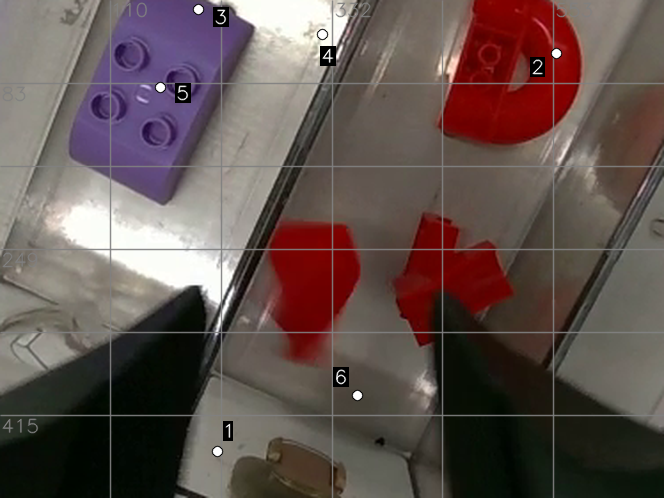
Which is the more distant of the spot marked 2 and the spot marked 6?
the spot marked 6

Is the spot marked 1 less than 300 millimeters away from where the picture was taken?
yes

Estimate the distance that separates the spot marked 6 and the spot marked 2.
127 millimeters

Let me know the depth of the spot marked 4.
210 millimeters

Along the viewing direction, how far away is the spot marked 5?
196 millimeters

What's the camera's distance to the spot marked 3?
198 millimeters

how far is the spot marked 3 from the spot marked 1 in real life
127 millimeters

